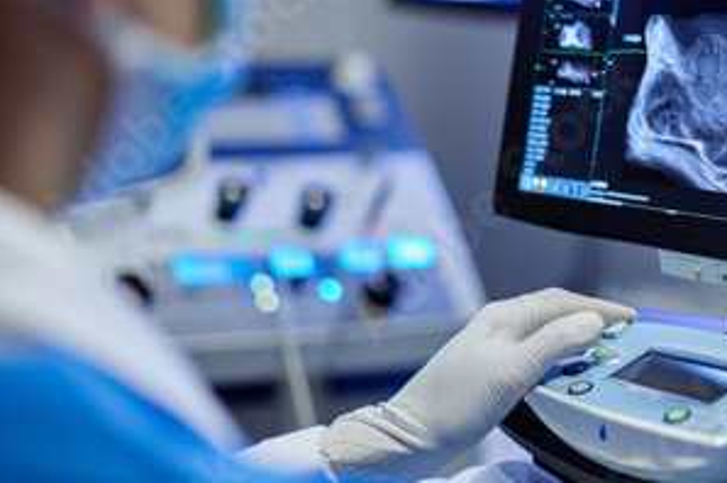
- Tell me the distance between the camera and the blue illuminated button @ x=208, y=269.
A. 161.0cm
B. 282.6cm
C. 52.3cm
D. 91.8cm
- A. 161.0cm
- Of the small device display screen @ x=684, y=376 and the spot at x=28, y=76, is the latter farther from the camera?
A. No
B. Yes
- A. No
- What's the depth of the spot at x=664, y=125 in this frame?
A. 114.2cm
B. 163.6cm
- A. 114.2cm
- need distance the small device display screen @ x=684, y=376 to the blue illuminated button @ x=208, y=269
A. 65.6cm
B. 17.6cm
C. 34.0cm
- A. 65.6cm
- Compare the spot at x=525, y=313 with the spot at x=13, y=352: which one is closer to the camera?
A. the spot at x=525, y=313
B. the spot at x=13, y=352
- B. the spot at x=13, y=352
